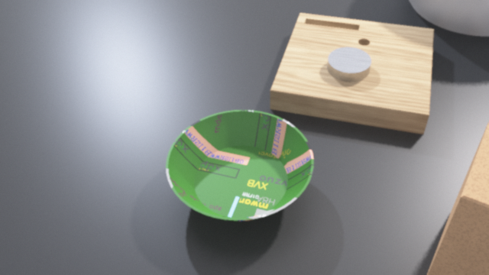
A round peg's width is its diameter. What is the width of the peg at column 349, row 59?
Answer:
29 millimetres
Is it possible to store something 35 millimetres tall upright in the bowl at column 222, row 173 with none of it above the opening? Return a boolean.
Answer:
false
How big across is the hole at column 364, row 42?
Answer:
9 millimetres
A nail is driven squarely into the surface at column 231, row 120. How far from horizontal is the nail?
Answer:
34 degrees
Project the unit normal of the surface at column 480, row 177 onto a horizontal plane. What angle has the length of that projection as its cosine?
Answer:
90 degrees
